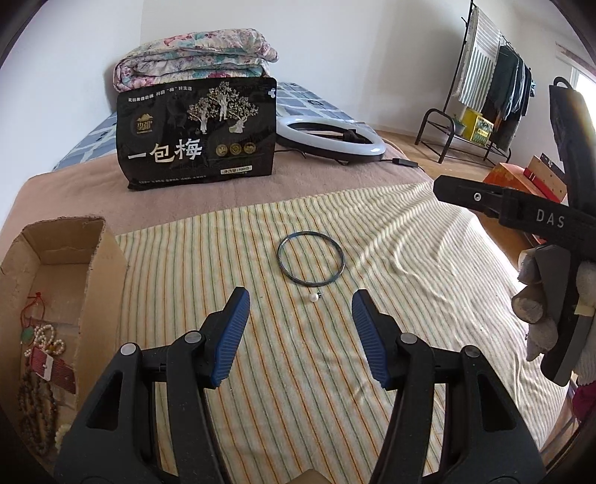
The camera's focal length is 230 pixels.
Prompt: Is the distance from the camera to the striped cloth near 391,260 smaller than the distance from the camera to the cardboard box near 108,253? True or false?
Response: false

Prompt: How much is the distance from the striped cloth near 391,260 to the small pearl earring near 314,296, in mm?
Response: Around 107 mm.

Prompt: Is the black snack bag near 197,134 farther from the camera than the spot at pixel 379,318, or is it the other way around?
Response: The black snack bag near 197,134, it's more distant.

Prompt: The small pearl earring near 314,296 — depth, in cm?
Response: It's 19.8 cm away.

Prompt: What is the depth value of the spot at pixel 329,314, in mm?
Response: Somewhere near 192 mm.

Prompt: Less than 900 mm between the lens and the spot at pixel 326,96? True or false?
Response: false

